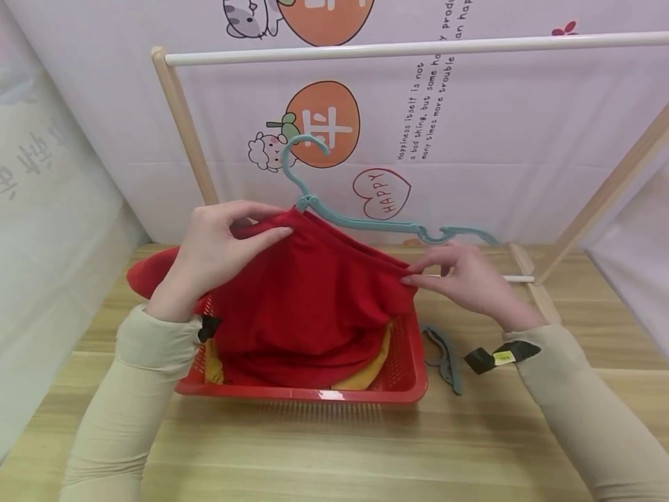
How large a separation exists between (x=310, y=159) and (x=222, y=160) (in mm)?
164

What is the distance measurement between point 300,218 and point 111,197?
518mm

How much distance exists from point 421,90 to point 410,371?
0.452 meters

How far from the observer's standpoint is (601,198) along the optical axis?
20.98 inches

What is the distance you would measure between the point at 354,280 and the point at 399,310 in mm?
94

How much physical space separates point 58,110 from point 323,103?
1.449ft

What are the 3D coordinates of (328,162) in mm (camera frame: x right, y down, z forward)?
(-12, -179, 604)

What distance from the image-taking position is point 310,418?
0.498 metres

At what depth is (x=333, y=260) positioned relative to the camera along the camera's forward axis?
40.1 cm

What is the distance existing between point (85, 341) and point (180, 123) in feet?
1.581

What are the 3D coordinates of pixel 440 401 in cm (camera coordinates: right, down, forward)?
(16.0, 25.4, 52.2)

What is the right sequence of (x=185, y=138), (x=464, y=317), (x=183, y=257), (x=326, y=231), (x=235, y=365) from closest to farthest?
(x=183, y=257), (x=326, y=231), (x=185, y=138), (x=235, y=365), (x=464, y=317)

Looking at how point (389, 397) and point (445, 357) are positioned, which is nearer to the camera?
point (389, 397)

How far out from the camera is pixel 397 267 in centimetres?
44.7

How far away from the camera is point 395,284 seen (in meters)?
0.450

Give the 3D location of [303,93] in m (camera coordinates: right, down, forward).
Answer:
(-0.047, -0.269, 0.506)

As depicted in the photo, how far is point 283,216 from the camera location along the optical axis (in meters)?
0.356

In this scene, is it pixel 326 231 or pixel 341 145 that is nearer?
pixel 326 231

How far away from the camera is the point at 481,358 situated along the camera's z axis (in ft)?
1.323

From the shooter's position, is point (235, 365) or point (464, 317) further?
point (464, 317)

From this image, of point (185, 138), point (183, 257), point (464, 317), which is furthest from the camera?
point (464, 317)

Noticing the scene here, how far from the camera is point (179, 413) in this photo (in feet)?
1.620

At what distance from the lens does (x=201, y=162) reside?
47.2 cm
